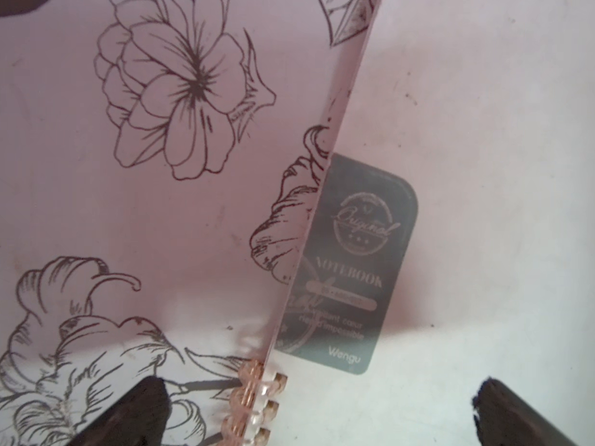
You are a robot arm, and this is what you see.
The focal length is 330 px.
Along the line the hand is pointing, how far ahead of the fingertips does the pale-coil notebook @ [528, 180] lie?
4.3 cm.
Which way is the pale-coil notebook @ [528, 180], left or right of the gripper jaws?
Right.
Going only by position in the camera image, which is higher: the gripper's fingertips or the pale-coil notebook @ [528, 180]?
The pale-coil notebook @ [528, 180].
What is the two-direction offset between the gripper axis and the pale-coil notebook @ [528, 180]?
Right: 7.1 cm, then up: 4.7 cm.
